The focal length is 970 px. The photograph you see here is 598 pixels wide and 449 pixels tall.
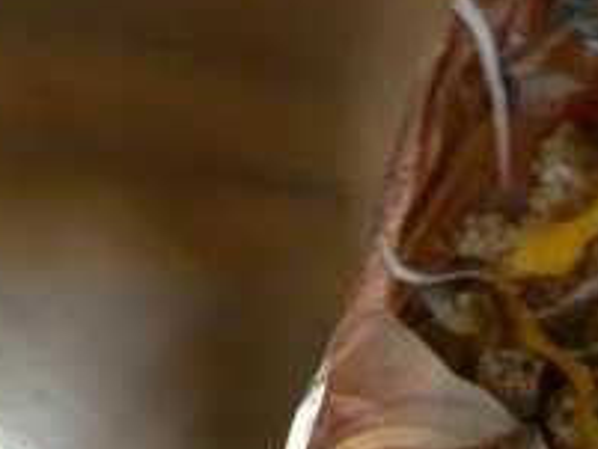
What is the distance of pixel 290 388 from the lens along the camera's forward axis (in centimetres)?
13.8

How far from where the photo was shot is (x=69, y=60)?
121mm

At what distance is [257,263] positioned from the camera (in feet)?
0.435

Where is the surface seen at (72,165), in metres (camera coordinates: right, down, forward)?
(-0.028, -0.007, 0.123)

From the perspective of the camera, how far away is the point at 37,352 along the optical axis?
0.127 m

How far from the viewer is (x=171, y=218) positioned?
12.8 centimetres

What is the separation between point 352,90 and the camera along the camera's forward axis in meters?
0.132

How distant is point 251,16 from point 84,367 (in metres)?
0.050

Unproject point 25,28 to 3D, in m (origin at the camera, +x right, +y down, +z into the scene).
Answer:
(-0.032, -0.023, 0.118)

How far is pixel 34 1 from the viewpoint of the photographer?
11.8 cm

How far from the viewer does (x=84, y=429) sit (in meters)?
0.131

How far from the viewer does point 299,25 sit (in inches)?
5.02

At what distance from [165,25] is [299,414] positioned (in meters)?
0.057

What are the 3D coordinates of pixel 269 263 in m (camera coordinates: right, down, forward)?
(-0.004, 0.005, 0.133)

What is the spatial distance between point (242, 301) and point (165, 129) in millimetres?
26

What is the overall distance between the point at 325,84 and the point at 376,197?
17mm
